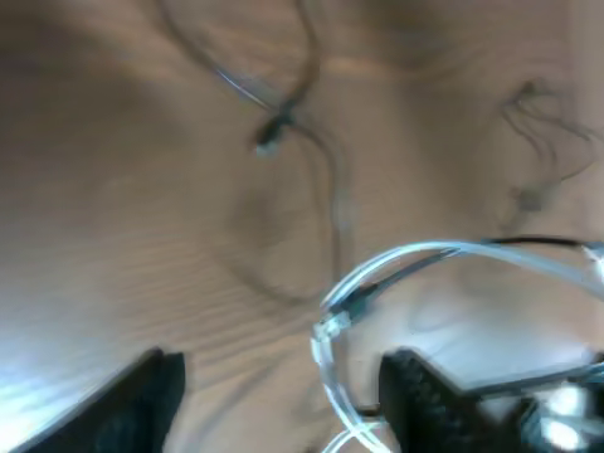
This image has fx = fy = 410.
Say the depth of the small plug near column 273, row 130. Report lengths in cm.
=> 26.7 cm
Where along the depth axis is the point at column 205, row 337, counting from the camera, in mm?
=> 232 mm
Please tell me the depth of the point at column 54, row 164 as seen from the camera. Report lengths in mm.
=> 180 mm
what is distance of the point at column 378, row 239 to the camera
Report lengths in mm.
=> 341 mm
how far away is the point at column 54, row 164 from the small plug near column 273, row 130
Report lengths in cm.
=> 13.3 cm
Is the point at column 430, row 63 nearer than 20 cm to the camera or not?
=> nope
